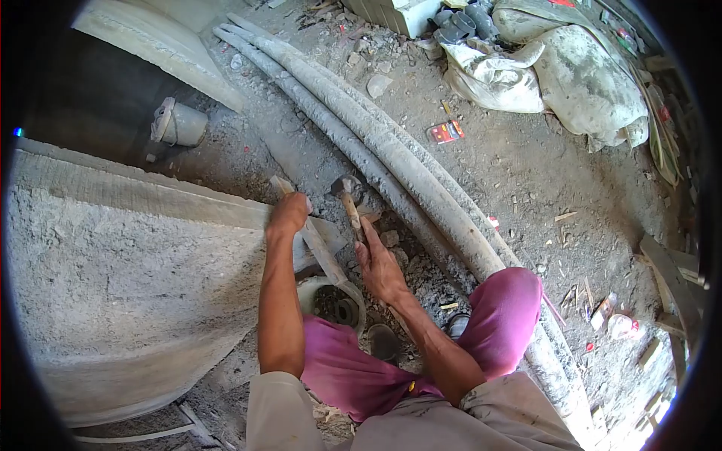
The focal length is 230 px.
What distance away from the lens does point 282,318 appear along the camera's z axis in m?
0.318

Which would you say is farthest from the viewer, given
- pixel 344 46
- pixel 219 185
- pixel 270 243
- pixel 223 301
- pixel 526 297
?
pixel 219 185

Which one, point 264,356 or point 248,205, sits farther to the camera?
point 248,205

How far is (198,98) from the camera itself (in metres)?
1.523

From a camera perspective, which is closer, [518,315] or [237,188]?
[518,315]

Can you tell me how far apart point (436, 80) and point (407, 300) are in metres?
0.879

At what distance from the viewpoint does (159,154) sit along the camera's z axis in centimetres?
169.5

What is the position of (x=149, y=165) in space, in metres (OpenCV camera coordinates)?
(-2.547, -0.775, 1.808)

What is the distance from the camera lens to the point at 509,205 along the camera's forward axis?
2.159 ft

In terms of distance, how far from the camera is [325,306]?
29.96 inches

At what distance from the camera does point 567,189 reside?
0.570m

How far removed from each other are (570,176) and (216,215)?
1.031 meters

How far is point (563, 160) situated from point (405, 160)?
2.062 feet

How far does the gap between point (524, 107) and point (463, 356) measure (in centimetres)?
82.2

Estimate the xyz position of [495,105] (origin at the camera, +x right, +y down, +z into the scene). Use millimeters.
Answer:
(476, -442, 632)

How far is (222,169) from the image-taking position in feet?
3.799

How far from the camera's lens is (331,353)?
36.6cm

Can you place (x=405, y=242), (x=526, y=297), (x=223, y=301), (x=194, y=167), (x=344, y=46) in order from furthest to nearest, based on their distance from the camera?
(x=194, y=167) → (x=344, y=46) → (x=405, y=242) → (x=223, y=301) → (x=526, y=297)

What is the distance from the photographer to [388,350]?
25.32 inches

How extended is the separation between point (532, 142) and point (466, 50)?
17.37 inches

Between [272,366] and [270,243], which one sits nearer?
[272,366]

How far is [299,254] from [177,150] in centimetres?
183.9

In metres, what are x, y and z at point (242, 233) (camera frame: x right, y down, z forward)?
(-0.200, 0.006, 0.354)
